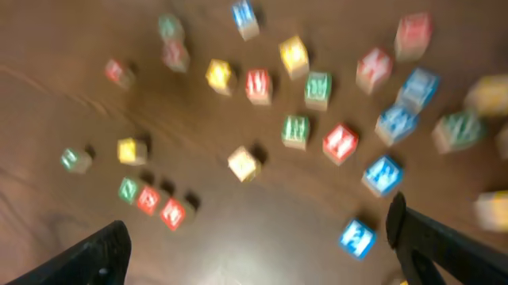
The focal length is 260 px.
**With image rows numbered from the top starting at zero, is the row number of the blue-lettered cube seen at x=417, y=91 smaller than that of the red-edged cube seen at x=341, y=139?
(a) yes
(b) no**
a

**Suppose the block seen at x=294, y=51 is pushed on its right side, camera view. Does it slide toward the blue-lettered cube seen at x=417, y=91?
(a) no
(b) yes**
a

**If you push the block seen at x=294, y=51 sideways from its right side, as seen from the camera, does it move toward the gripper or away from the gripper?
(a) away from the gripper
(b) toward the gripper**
b

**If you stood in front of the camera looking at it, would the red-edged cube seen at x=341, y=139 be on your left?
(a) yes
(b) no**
a

